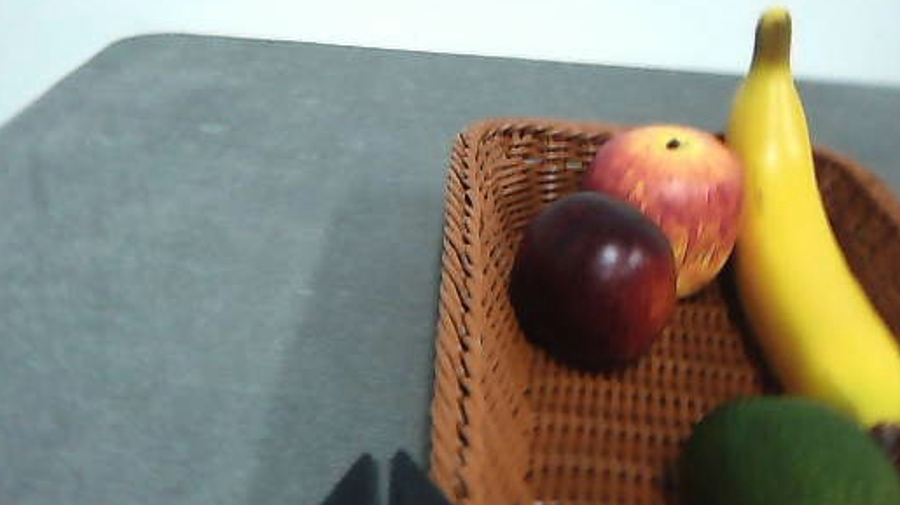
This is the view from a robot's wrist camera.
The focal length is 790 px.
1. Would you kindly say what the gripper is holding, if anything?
The gripper isn't holding anything.
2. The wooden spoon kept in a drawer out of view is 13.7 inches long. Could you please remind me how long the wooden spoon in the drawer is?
13.7 inches
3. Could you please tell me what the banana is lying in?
The banana is lying in a brown wicker basket.
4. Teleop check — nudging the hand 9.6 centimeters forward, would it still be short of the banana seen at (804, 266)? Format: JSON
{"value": true}
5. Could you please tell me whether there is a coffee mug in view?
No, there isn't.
